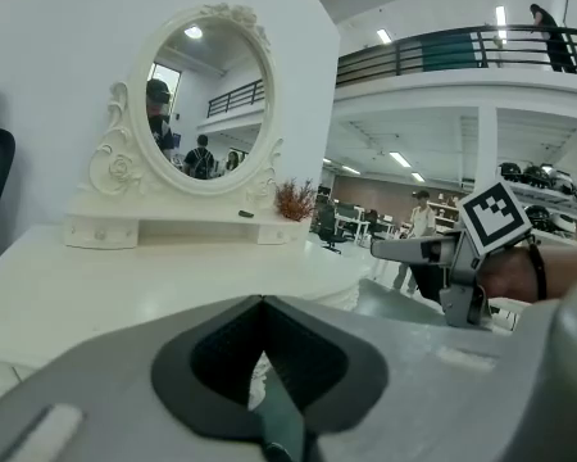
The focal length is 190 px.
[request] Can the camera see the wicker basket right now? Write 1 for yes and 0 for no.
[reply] 0
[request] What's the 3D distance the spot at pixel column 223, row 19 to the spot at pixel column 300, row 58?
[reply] Looks like 0.426 metres.
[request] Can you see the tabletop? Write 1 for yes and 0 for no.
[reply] 1
